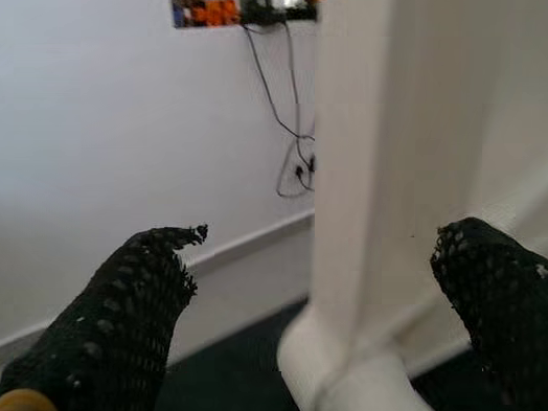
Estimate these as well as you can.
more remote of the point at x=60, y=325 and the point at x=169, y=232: point at x=169, y=232
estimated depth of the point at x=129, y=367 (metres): 0.07
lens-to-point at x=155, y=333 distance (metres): 0.08
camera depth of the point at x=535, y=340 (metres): 0.07
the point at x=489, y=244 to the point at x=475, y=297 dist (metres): 0.01
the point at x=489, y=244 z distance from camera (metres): 0.08
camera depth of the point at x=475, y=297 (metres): 0.08
